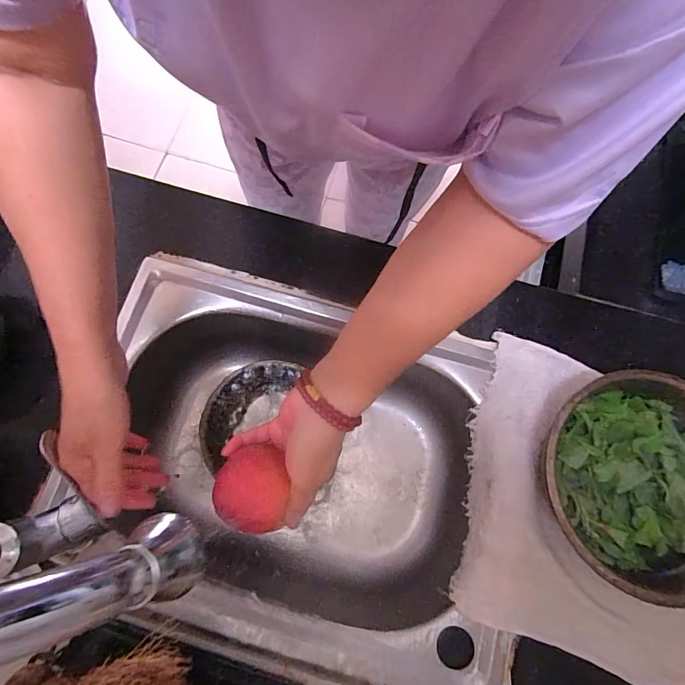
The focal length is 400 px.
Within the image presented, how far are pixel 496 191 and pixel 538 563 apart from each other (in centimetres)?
40.0

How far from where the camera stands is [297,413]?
1.101 feet

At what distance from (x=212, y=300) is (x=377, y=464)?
350 mm

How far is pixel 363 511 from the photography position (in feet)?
1.95

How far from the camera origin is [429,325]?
11.80 inches

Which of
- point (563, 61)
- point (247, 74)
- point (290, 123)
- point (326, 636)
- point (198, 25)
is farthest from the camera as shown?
point (326, 636)

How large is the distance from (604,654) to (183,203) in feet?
2.32

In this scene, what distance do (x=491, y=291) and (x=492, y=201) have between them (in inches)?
2.40

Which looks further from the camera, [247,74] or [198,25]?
[247,74]

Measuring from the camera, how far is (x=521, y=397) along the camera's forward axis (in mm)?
487

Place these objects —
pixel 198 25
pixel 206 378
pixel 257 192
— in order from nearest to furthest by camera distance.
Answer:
1. pixel 198 25
2. pixel 206 378
3. pixel 257 192

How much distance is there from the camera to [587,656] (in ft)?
1.39

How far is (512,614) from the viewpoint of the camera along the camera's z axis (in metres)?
0.43

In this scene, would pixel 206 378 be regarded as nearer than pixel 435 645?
No

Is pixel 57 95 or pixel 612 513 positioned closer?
pixel 57 95

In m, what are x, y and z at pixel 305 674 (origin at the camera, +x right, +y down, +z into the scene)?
(-0.038, 0.333, 0.386)

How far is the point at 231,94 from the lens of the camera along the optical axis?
262 millimetres

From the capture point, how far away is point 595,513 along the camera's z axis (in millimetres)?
442

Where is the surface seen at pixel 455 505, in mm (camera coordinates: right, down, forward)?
(157, 232, 567)

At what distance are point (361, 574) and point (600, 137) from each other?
554 millimetres

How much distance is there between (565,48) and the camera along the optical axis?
0.584ft

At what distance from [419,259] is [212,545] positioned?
48.8 cm

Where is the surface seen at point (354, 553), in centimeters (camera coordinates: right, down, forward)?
(1.5, 30.4, 56.5)
